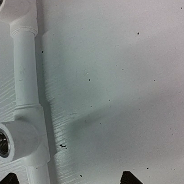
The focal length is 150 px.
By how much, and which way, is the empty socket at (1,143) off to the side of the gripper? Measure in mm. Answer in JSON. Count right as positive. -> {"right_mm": -65}
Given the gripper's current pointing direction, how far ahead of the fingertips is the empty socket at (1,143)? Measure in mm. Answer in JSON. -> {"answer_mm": 39}
